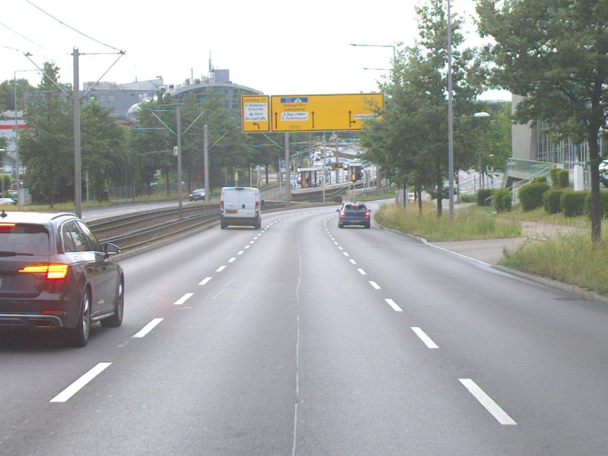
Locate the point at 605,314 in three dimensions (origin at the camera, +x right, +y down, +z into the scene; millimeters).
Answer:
(4255, 1217, 22221)

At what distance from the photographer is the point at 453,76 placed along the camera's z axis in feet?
227

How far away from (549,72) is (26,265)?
18.9 metres

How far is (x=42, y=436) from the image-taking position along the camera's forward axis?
1041 centimetres

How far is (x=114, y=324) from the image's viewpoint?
18.6m

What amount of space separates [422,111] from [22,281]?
181 feet

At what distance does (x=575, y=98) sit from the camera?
3248 cm

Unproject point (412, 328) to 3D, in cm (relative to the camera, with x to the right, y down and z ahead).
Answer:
(134, 124, 1966)

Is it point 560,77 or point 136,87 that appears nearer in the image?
point 560,77

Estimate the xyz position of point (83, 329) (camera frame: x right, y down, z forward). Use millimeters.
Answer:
(-2172, 991, 15525)

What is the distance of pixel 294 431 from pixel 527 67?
22298 mm

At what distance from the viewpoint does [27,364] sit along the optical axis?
14926mm

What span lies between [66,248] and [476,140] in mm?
56718

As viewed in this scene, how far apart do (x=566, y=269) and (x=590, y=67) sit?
408cm

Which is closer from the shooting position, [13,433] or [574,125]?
[13,433]

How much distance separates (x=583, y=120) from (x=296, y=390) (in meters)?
24.5

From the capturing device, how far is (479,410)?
11920mm

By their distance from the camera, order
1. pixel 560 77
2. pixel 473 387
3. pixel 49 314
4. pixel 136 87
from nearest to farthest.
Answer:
pixel 473 387 < pixel 49 314 < pixel 560 77 < pixel 136 87

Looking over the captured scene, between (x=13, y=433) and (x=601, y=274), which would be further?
(x=601, y=274)

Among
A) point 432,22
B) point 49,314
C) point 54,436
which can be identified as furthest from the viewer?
point 432,22

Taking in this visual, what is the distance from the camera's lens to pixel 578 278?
28.9 m

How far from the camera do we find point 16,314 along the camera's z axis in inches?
590

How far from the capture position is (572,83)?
110 ft
